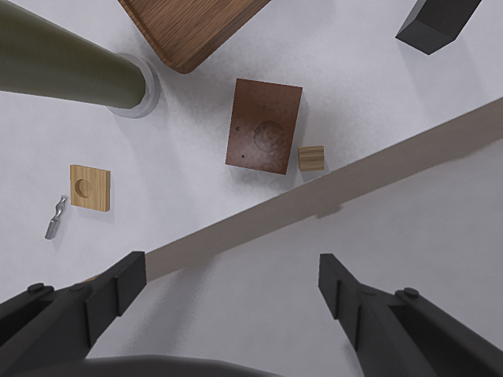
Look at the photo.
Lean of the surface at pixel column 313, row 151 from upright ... 90 degrees
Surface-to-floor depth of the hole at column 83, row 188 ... 0.9cm
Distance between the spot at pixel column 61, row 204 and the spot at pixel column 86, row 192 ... 5.2cm
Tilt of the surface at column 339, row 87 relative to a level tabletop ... 0 degrees
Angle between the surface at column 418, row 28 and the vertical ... 0 degrees
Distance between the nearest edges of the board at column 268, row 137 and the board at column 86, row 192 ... 19.8cm
